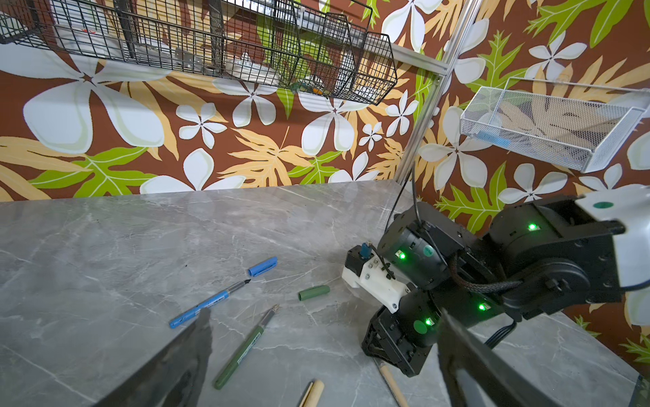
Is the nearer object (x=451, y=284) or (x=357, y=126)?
(x=451, y=284)

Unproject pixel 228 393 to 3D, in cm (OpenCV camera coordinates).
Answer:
(-11.3, 21.4, 27.0)

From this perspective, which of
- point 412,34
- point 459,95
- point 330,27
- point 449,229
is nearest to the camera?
point 449,229

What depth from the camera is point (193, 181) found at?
555mm

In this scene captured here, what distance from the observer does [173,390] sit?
75 millimetres

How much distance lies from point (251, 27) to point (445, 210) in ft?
2.489

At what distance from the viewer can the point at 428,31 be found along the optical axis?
0.653m

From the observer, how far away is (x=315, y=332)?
1.159 ft

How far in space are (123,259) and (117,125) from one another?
23.9 cm

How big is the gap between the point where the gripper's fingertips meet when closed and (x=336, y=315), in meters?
0.318

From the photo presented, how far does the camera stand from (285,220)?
0.551m

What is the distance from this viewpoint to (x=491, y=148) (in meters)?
0.664

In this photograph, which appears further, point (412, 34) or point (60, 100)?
point (412, 34)

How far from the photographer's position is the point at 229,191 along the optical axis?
23.39 inches

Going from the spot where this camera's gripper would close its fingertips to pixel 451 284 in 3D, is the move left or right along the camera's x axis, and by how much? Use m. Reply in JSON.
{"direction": "right", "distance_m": 0.126}

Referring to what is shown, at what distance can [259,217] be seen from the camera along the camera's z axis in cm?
54.1

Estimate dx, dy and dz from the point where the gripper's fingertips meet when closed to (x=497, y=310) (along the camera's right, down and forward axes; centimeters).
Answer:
(15.7, 4.2, 11.0)

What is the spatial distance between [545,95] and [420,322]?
640 millimetres

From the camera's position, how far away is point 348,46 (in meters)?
0.551

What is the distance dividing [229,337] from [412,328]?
0.245 meters

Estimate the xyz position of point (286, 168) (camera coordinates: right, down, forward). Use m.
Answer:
(-0.107, -0.090, 0.666)

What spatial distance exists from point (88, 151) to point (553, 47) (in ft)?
3.352

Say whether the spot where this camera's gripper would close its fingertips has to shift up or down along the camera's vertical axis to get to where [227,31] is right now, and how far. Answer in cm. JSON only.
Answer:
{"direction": "up", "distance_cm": 34.7}

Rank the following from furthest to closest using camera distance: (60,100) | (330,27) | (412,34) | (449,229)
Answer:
(412,34) > (330,27) > (60,100) > (449,229)

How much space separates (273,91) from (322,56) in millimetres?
140

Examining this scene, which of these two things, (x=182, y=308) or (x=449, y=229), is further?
(x=182, y=308)

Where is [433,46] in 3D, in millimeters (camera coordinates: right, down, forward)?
(332, -438, 691)
